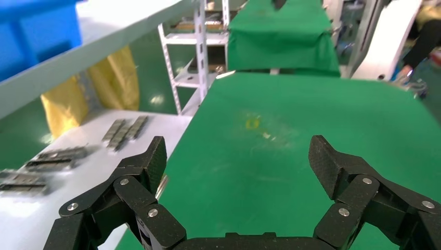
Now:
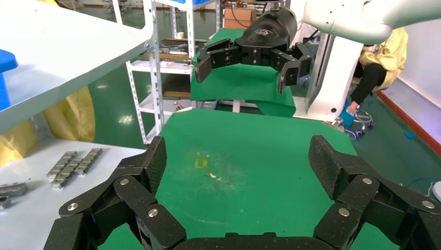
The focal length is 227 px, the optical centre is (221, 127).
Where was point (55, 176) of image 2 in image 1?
[109, 141]
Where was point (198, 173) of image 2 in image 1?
[251, 133]
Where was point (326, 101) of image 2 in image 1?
[373, 67]
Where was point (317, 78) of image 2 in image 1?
[363, 42]
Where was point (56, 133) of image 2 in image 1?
[105, 103]
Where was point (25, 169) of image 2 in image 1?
[82, 136]
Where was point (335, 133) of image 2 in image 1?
[398, 92]
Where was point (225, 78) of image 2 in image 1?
[262, 46]
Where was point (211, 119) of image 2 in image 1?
[256, 82]
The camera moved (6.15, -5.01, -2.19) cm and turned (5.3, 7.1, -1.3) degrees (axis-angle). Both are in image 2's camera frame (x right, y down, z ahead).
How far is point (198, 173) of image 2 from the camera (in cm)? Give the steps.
In image 1: (251, 133)
Lens distortion: small
With the camera's turn undone = (251, 133) rotated by (-5.3, -7.1, 1.3) degrees = (222, 154)
Disparity in x = 222 − 198 = 24 px
Pixels from centre = 222 − 221 = 1 px
Depth = (focal length × move right − pixels from centre × move ahead) ÷ disparity = (227 × 6.15 − 1 × (-2.19)) ÷ 24 = (1396.05 − (-2.19)) ÷ 24 = 1398.24 ÷ 24 = 58.3 cm
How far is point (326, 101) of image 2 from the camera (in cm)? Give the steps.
In image 1: (373, 67)
Lens distortion: small
With the camera's turn undone = (373, 67) rotated by (-5.3, -7.1, 1.3) degrees = (334, 95)
Disparity in x = 334 − 326 = 8 px, too small to triangulate
Depth ≈ 207.1 cm
